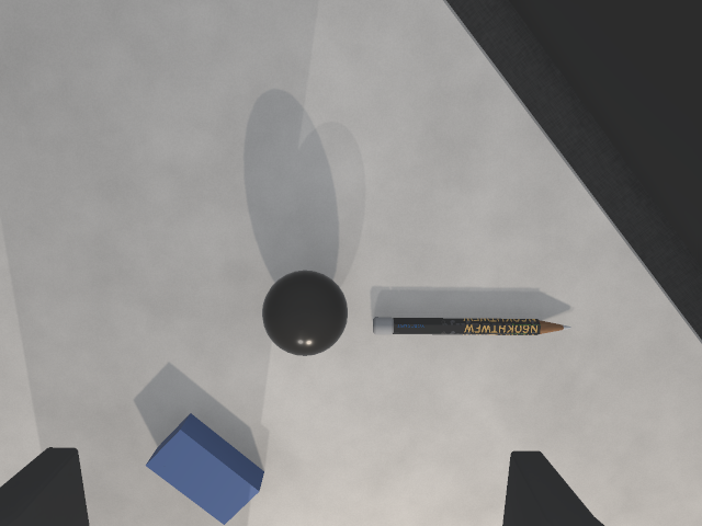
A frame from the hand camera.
### Tell me which way, left or right, the TCP should go for the pencil.
right

### How should the jaws travel relative to themselves to get to the spot at pixel (125,49) in cm? Just the number. Use signs: + is left and down and forward.
(+9.7, -11.8, +15.6)

### From the tips of the fingers, how far forward along the approach axis is the pencil in cm? Just the number.
14.5

### The block sits on which side of the fingers, left or right?
left

